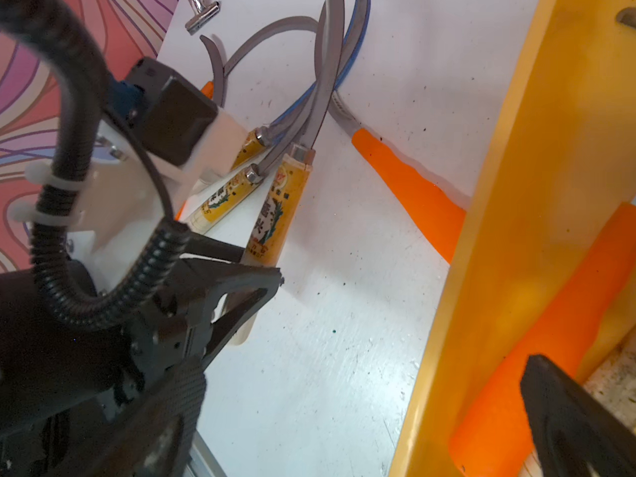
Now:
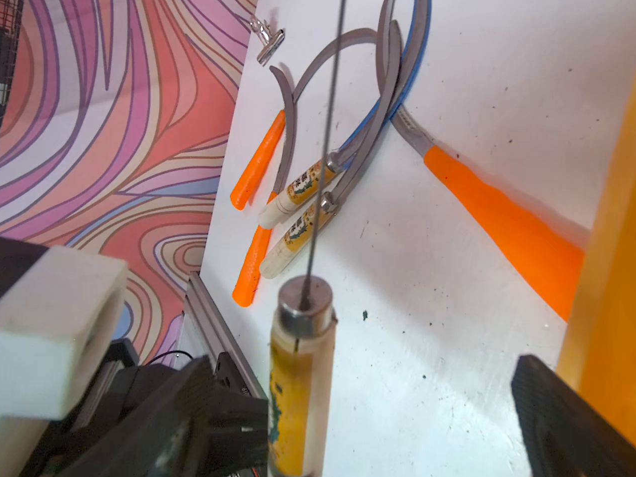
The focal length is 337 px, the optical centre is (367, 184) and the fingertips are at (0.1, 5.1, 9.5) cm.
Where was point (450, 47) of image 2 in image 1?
[383, 47]
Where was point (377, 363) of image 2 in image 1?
[289, 324]
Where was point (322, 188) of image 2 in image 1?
[249, 160]
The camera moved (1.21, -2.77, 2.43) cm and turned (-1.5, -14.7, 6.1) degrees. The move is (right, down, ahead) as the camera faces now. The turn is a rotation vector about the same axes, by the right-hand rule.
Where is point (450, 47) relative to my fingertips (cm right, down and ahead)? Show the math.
In image 1: (383, 47)
Lens distortion: small
Without the rotation = (383, 47) rotated by (1.5, 14.7, -6.1) degrees = (457, 25)
Shift in y = 25 − 47 = -22 px
Pixels from centre = 25 − 184 = -159 px
Depth = (focal length × move down − pixels from centre × move ahead) / shift = (337 × (-2.77) − (-159) × 2.43) / (-22) = (-933.49 − (-386.37)) / (-22) = -547.12 / (-22) = 24.9 cm
Right of the camera ≈ 6.2 cm
Down from the camera ≈ -9.4 cm
Offset = (right, down, depth) − fingertips = (6.2, -9.4, 24.9) − (0.1, 5.1, 9.5) = (6.1, -14.5, 15.4) cm
Is that point where the fingertips would close? no
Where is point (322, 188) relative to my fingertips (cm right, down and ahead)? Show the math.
In image 1: (249, 160)
Lens distortion: small
Without the rotation = (249, 160) rotated by (1.5, 14.7, -6.1) degrees = (337, 160)
Shift in y = 160 − 188 = -28 px
Pixels from centre = 160 − 184 = -24 px
Depth = (focal length × move down − pixels from centre × move ahead) / shift = (337 × (-2.77) − (-24) × 2.43) / (-28) = (-933.49 − (-58.32)) / (-28) = -875.17 / (-28) = 31.3 cm
Right of the camera = (x − centre x) × depth / focal length = (322 − 367) × 31.3 / 337 = -4.2 cm
Down from the camera = (y − centre y) × depth / focal length = (188 − 184) × 31.3 / 337 = 0.4 cm
Offset = (right, down, depth) − fingertips = (-4.2, 0.4, 31.3) − (0.1, 5.1, 9.5) = (-4.3, -4.7, 21.8) cm
Is that point where the fingertips would close? no
